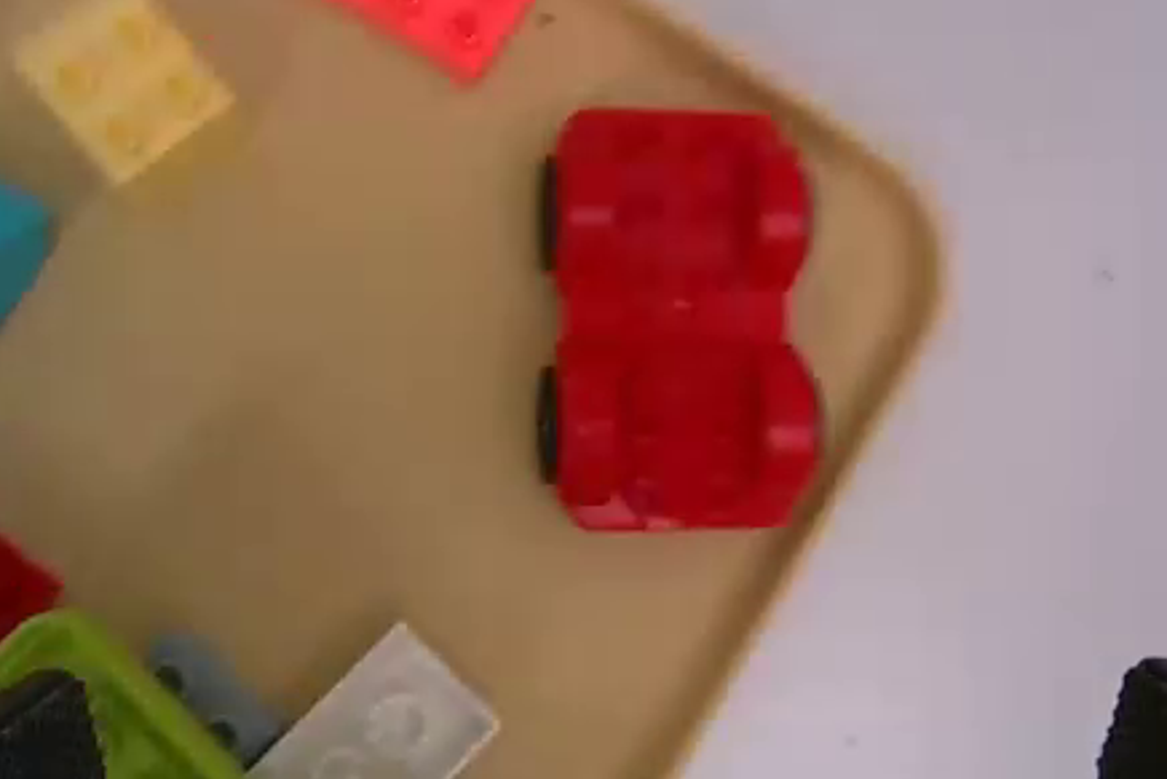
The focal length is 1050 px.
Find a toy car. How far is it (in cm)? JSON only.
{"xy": [675, 394], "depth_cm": 23.1}
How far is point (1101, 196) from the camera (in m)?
0.28
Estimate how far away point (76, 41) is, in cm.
23.0
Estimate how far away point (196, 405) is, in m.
0.24
